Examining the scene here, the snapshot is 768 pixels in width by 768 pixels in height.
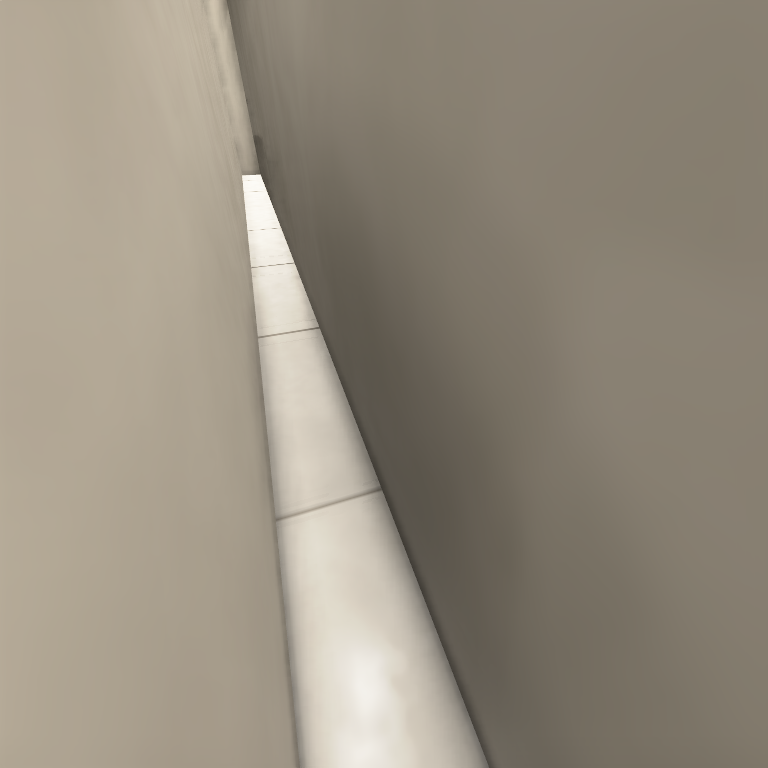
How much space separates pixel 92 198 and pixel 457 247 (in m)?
0.154

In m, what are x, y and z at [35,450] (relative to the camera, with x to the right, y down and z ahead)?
(-0.080, 0.015, 0.079)

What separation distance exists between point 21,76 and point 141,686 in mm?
185

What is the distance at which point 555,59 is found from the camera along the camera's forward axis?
0.326 ft

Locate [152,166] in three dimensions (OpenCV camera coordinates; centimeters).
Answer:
(-15.3, -14.4, 22.7)

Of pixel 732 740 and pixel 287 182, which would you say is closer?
pixel 732 740

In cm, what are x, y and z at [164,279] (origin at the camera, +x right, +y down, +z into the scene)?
(-12.9, -6.1, 20.1)

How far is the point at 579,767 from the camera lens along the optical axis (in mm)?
160

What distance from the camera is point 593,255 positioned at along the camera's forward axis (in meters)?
0.100

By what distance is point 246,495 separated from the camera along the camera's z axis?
0.305 metres

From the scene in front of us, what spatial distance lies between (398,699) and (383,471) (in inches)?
8.91

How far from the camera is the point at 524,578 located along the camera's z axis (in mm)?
173

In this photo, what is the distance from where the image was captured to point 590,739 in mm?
148

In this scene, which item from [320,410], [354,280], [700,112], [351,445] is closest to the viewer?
[700,112]

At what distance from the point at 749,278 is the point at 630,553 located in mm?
85

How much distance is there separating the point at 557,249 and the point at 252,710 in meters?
0.277

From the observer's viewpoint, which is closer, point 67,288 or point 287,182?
point 67,288

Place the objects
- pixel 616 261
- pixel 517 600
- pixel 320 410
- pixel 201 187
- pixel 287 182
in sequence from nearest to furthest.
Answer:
pixel 616 261 < pixel 517 600 < pixel 201 187 < pixel 320 410 < pixel 287 182

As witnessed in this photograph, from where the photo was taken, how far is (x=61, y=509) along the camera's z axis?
8.3 cm

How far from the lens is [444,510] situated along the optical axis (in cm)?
26.5

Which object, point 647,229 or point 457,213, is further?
point 457,213

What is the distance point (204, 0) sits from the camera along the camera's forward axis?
2285 millimetres

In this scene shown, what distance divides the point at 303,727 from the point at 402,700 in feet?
0.298
